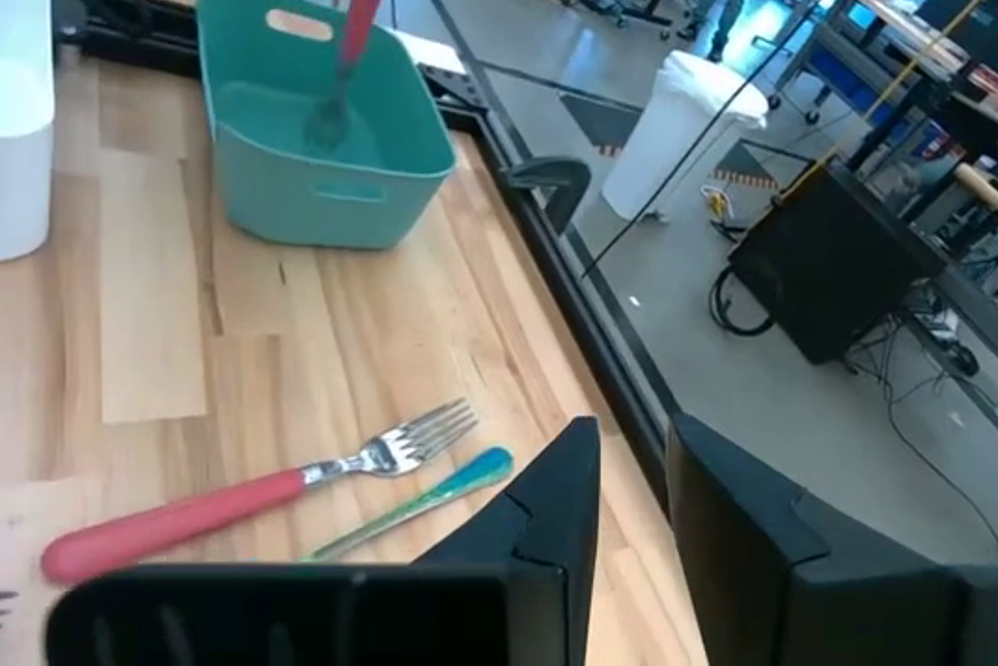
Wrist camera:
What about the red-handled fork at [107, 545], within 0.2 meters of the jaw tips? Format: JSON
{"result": false}
